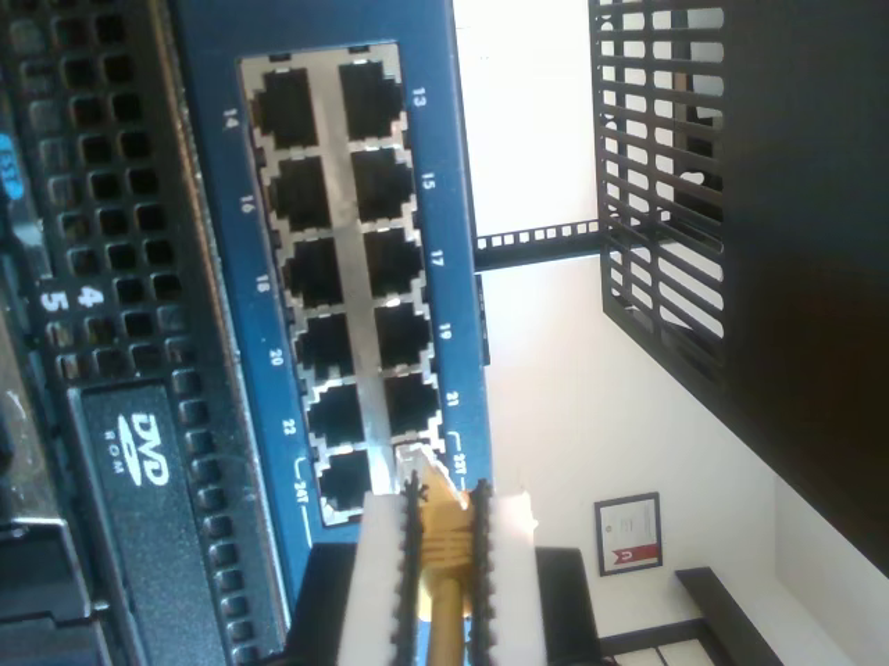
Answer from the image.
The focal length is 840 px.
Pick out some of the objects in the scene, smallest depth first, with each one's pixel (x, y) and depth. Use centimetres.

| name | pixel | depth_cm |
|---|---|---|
| blue network switch | [259, 114] | 14.0 |
| black metal rack | [743, 144] | 36.3 |
| black metal rack | [514, 249] | 88.5 |
| framed certificate | [628, 530] | 312.8 |

